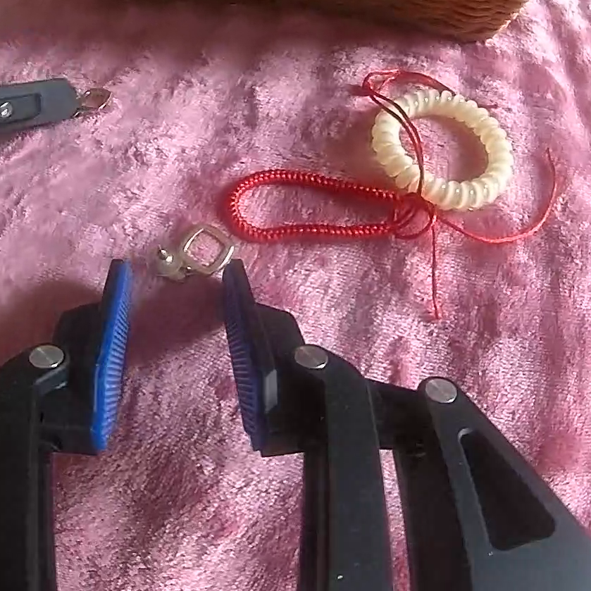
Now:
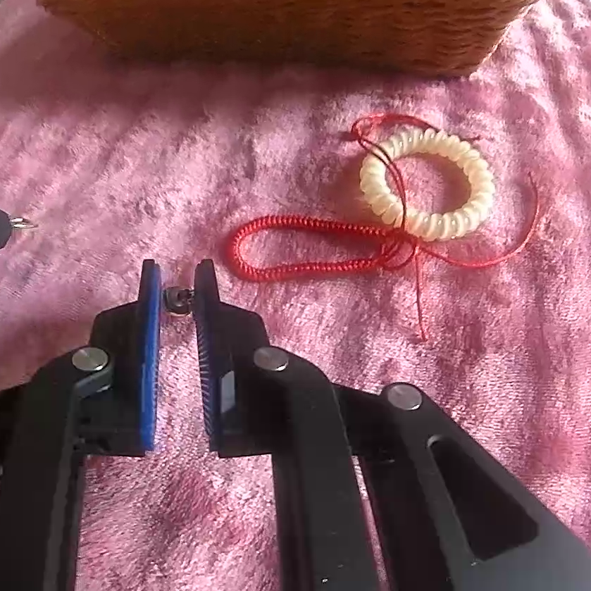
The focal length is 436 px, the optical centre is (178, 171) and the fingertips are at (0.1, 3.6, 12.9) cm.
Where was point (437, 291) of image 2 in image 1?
[451, 266]
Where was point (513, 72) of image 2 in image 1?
[529, 44]
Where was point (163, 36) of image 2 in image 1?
out of view
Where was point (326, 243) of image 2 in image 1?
[334, 204]
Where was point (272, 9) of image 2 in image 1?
out of view
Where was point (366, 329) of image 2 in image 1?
[376, 302]
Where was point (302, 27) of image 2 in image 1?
out of view
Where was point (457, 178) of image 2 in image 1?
[474, 146]
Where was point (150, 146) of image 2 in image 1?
[142, 88]
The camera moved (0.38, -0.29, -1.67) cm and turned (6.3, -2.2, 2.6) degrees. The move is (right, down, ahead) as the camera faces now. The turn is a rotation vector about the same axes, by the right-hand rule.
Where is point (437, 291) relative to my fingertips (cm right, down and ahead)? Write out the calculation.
In image 1: (451, 266)
Lens distortion: large, but it has little effect on this depth
Corrected for the turn = (451, 266) rotated by (-6.3, 2.2, -2.6) degrees = (489, 307)
Disparity in x = 489 − 437 = 52 px
Pixels from centre = 489 − 178 = 311 px
Depth = (focal length × move right − pixels from centre × move ahead) / disparity = (436 × 0.38 − 311 × (-1.67)) / 52 = (165.68 − (-519.37)) / 52 = 685.05 / 52 = 13.2 cm
Right of the camera ≈ 9.3 cm
Down from the camera ≈ 4.3 cm
Offset = (right, down, depth) − fingertips = (9.3, 4.3, 13.2) − (0.1, 3.6, 12.9) = (9.2, 0.7, 0.3) cm
Is that point where the fingertips would close? no
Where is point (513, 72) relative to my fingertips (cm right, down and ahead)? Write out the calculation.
In image 1: (529, 44)
Lens distortion: too large to triangulate
Depth by eye ≈ 17.7 cm
Right of the camera ≈ 17.8 cm
Down from the camera ≈ -5.3 cm
Offset = (right, down, depth) − fingertips = (17.8, -5.3, 17.7) − (0.1, 3.6, 12.9) = (17.7, -8.9, 4.8) cm
Is that point where the fingertips would close? no
